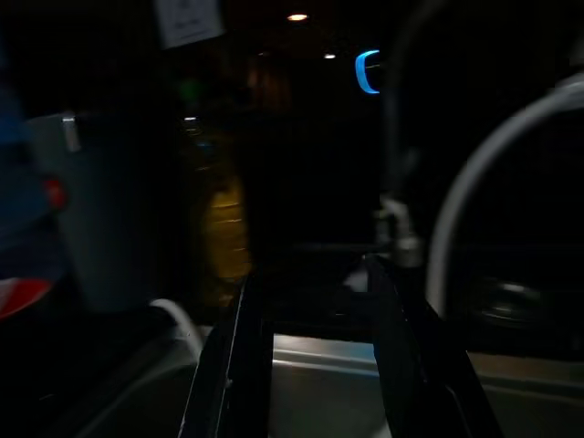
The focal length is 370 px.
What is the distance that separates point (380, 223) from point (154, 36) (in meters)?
0.360

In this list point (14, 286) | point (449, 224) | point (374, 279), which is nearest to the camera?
point (374, 279)

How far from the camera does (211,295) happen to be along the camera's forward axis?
469 mm

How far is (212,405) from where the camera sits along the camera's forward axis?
2.49 inches

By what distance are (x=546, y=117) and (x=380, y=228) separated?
165mm

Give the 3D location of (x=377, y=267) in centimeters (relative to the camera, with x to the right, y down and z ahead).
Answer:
(2.3, 1.6, 10.1)

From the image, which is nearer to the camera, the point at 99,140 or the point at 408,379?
the point at 408,379

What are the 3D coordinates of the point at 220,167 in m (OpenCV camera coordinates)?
(-0.080, -0.047, 0.417)

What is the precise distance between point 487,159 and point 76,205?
1.386ft

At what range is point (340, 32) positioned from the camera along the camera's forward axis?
1.273 feet

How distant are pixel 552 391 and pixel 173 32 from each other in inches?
21.02

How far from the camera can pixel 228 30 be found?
43.1 centimetres

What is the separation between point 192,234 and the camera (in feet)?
1.542

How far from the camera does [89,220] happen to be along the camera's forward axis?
43.1cm

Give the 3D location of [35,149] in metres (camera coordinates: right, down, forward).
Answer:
(-0.295, -0.069, 0.425)

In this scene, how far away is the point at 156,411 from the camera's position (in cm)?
38.1

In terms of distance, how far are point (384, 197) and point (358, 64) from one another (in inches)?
5.64

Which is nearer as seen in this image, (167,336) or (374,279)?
(374,279)

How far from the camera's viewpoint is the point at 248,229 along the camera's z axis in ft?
1.426

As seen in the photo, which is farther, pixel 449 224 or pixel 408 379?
pixel 449 224

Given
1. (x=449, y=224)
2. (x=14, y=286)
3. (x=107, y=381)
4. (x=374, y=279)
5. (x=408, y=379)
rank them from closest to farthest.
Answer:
(x=408, y=379), (x=374, y=279), (x=449, y=224), (x=107, y=381), (x=14, y=286)

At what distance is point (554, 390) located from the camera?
0.985 ft
